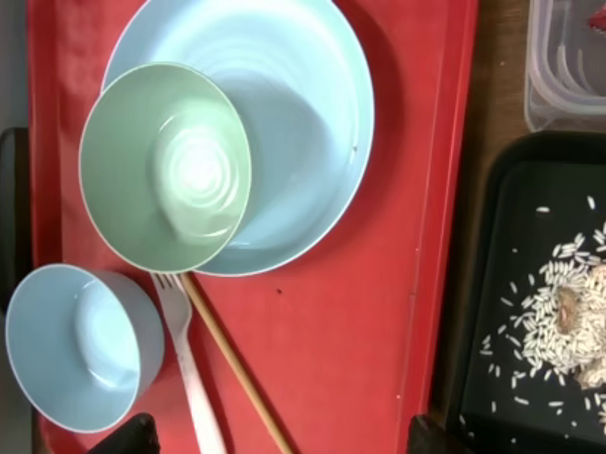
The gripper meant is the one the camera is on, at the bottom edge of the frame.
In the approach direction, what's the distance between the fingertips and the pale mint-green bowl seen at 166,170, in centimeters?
approximately 24.6 centimeters
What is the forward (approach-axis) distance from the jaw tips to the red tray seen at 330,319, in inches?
approximately 7.3 inches
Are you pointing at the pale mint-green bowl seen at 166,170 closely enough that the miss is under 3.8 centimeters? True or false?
false
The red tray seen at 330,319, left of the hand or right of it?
right
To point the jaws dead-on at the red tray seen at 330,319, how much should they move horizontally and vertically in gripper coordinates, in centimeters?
right by 3.0 centimeters and down by 8.6 centimeters
